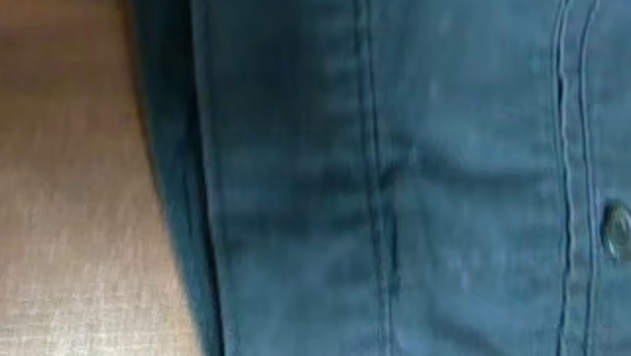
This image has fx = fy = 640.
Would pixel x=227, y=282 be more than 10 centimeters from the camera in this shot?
Yes
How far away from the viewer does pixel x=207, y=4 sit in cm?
14.9 centimeters
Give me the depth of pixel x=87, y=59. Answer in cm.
14.3 centimeters
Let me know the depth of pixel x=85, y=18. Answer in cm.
14.2 centimeters
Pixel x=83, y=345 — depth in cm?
14.5 centimeters
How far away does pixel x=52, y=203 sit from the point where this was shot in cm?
14.1 centimeters
